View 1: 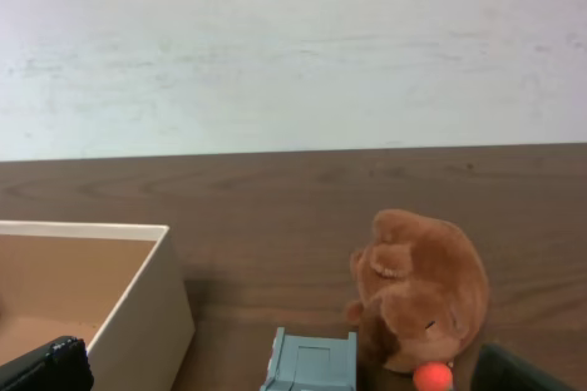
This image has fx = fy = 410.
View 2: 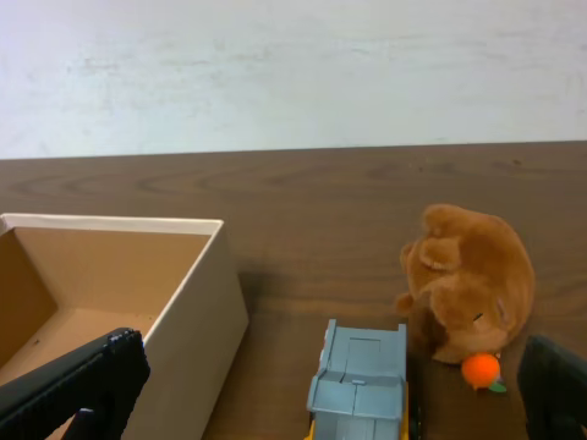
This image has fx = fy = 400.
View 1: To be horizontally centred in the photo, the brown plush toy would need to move left.
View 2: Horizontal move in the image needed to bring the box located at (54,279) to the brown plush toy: right.
